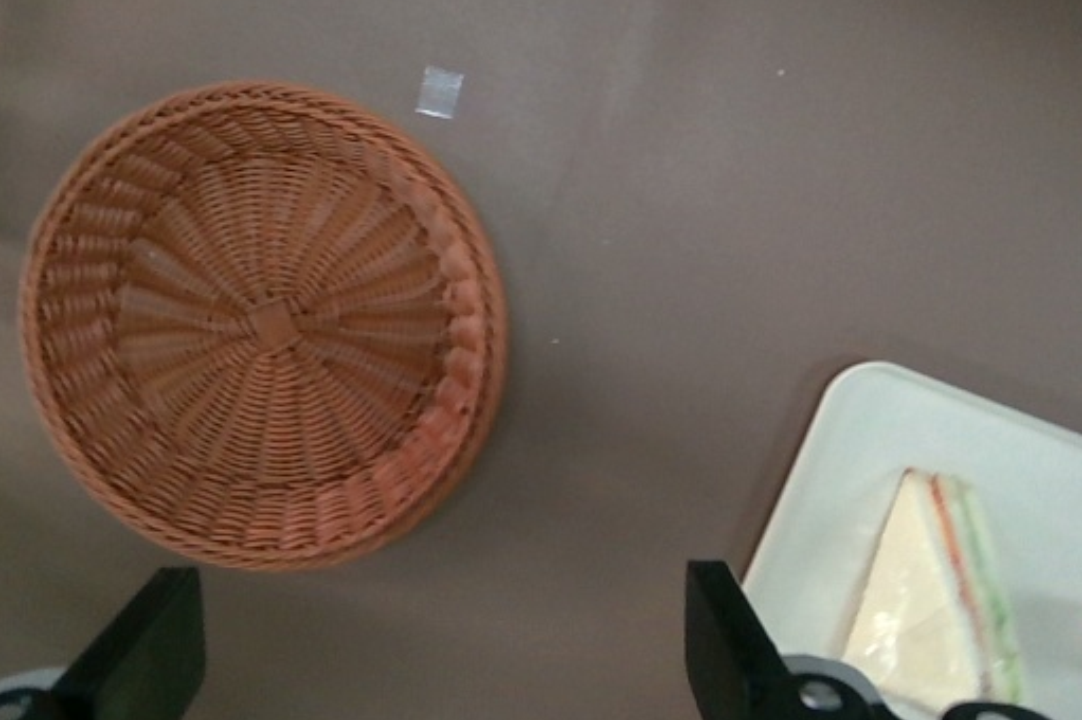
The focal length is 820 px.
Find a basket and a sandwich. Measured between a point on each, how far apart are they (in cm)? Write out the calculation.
Basket: at (265, 320), depth ≈ 53.0 cm
Sandwich: at (932, 589), depth ≈ 53.7 cm
Offset in the image plane ≈ 47.1 cm
Depth offset = 53.7 - 53.0 = 0.7 cm
Total distance = √(offset in the image plane² + depth offset²) = √(47.1² + 0.7²) = 47.1 cm
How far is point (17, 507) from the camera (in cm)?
56.2
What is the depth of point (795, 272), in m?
0.53
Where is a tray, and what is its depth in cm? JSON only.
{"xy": [809, 496], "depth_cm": 53.5}
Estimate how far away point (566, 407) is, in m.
0.54
